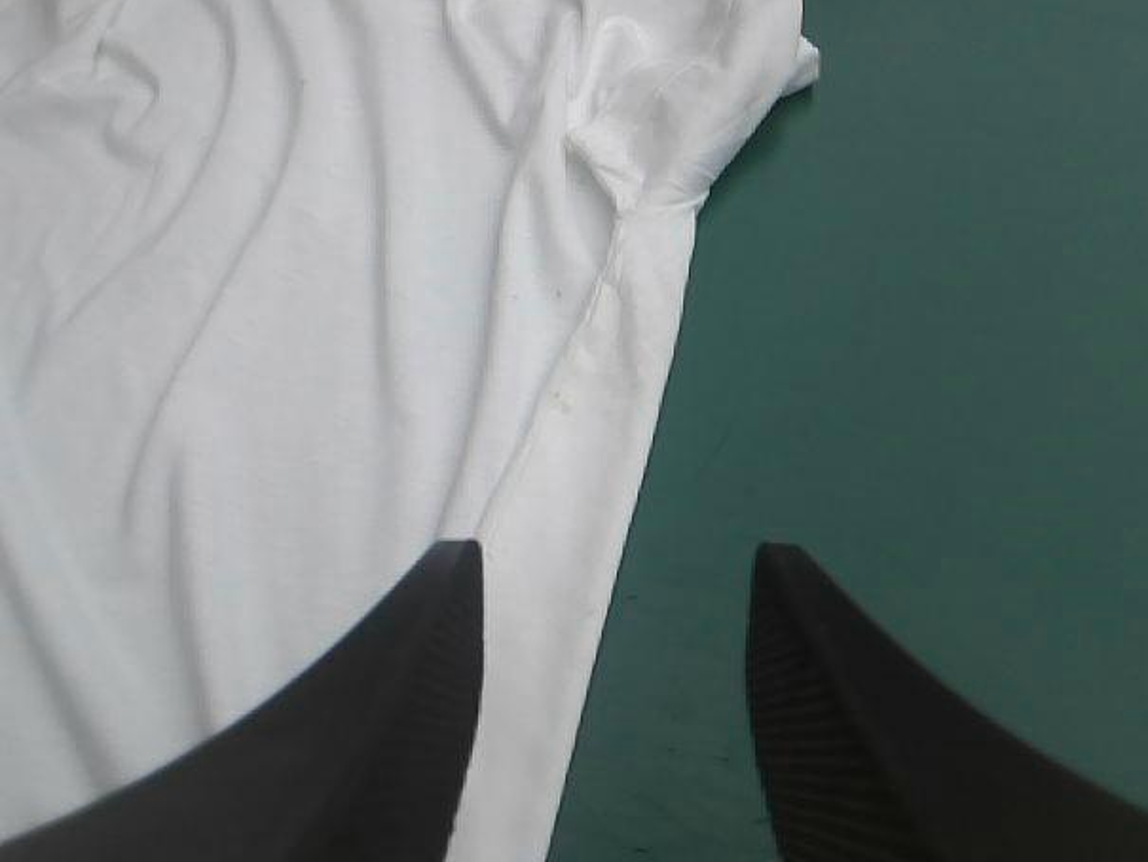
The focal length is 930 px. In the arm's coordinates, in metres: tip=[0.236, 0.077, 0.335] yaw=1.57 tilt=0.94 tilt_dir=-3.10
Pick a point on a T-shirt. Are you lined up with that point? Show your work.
T-shirt: pixel (285, 236)
Spot straight below the gripper: (633, 842)
Gap right in the image ≈ -0.179 m
Gap up in the image ≈ 0.277 m
Image right, in the arm's axes = (cos(yaw), sin(yaw)) = (cos(1.57), sin(1.57)) = (0.001, 1.000)
Image up, in the arm's axes = (-sin(yaw), cos(yaw)) = (-1.000, 0.001)
Move = gap right × image right + gap up × image up = -0.179 × (0.001, 1.000) + 0.277 × (-1.000, 0.001) = (-0.277, -0.179) m
Target = tip + move = (0.236, 0.077) + (-0.277, -0.179) = (-0.041, -0.102) m
Distance to move = √((-0.277)² + (-0.179)²) = 0.330 m
Lined up (within 0.02 m)? 0.330 ≥ 0.02, so no
